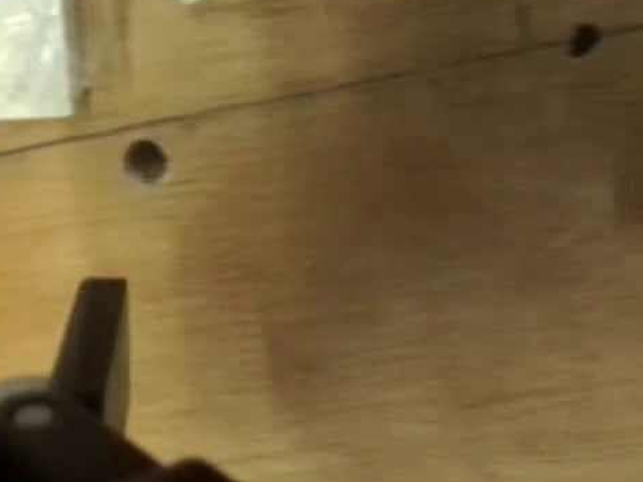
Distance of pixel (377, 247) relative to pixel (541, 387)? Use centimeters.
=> They're about 4.5 cm apart.
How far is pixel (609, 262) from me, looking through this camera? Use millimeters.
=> The camera is 208 mm from pixel (609, 262).
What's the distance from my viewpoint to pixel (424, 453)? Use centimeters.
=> Close to 22.5 cm.
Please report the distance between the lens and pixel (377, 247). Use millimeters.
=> Depth: 210 mm.
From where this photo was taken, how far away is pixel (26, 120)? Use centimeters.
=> 20.7 cm, roughly.
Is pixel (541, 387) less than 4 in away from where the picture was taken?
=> No
